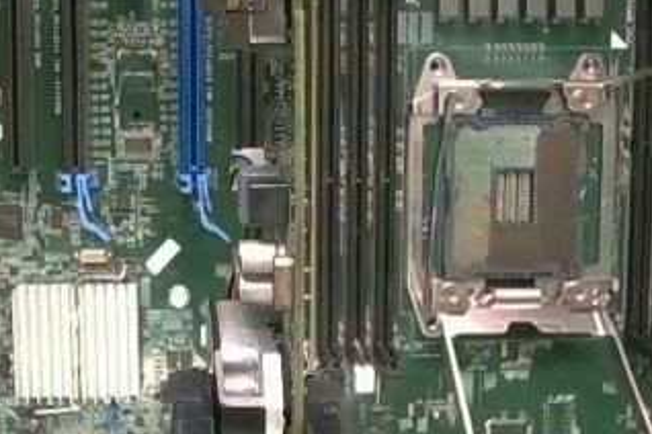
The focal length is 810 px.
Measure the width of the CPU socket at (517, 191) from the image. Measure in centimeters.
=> roughly 7.7 cm
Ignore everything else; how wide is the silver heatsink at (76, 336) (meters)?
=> roughly 0.044 m
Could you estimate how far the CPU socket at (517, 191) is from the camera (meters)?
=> roughly 0.292 m
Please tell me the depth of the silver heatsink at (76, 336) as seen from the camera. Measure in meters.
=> roughly 0.288 m
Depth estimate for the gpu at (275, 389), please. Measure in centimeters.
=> roughly 13.5 cm
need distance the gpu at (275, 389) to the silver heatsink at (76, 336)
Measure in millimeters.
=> roughly 166 mm
